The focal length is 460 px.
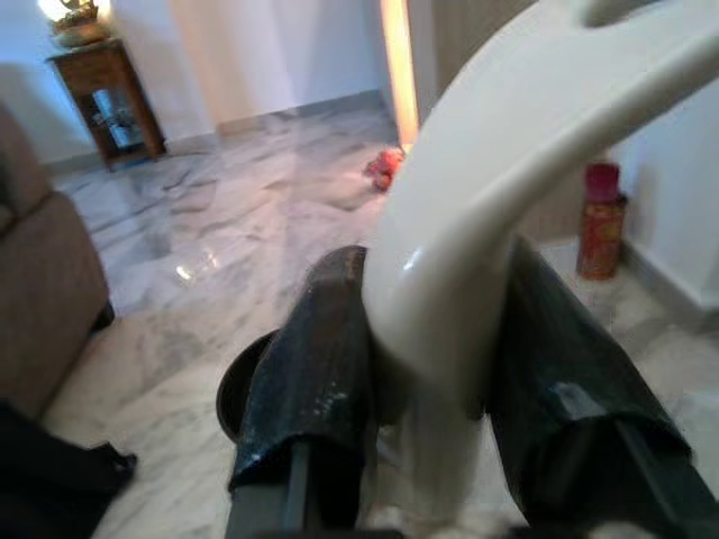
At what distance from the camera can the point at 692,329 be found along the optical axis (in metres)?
1.00

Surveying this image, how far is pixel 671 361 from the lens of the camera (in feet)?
3.17

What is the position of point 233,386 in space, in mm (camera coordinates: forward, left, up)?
(842, 235, -232)

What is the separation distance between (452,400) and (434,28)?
1.13 m

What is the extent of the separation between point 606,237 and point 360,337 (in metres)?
1.23

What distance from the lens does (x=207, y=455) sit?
1.01 metres

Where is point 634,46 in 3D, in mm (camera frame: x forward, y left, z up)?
(71, -43, 34)

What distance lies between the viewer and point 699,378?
924 millimetres

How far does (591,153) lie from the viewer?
0.08 m

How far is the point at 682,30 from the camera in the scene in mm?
67

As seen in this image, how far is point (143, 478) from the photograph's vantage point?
99.9 cm

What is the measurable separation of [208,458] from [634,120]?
3.617ft

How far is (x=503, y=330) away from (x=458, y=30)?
1138 mm

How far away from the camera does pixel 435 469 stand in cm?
8.3

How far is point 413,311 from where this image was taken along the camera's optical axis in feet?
0.20

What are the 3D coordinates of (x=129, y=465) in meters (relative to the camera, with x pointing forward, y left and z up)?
(1.010, 0.514, -0.455)

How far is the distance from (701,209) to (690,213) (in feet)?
0.10
